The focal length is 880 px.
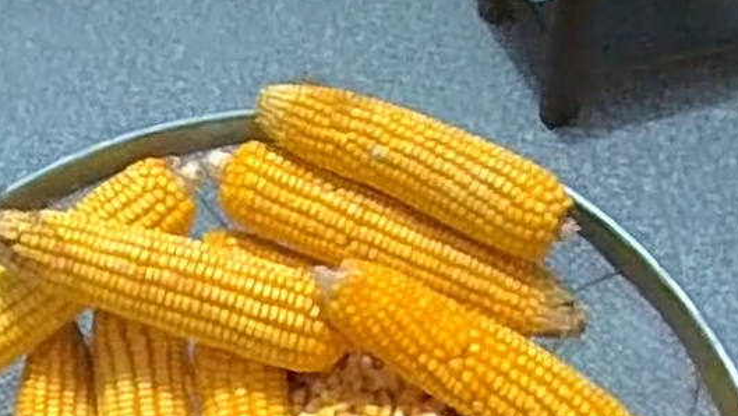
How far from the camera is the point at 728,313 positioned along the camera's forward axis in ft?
3.035

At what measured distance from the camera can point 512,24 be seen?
3.962 ft

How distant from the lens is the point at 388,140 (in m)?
0.506

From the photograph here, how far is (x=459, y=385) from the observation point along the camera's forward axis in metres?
0.460

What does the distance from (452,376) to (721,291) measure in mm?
590

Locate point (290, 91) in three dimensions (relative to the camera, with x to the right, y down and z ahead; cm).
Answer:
(-4.7, -7.0, 52.5)

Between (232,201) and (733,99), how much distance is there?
786 millimetres

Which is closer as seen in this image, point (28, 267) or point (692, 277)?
point (28, 267)

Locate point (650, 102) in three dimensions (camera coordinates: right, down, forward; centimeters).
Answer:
(35.5, -13.3, 110.9)

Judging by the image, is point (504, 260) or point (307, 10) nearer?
point (504, 260)

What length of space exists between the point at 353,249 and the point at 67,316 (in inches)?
6.86

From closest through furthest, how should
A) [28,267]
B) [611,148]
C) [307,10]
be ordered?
1. [28,267]
2. [611,148]
3. [307,10]

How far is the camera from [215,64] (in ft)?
3.937

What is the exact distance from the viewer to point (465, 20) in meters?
1.220

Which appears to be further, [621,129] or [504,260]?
[621,129]

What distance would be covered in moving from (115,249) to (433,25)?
833mm

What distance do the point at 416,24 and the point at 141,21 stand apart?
15.66 inches

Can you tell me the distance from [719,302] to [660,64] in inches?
13.26

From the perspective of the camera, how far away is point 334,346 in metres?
0.485

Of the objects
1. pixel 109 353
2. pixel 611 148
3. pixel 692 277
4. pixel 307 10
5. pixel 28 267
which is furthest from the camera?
pixel 307 10

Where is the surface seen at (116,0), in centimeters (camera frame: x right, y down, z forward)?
(-37.4, -30.7, 129.2)

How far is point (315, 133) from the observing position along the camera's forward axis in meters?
0.519

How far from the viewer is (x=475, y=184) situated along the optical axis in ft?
1.601
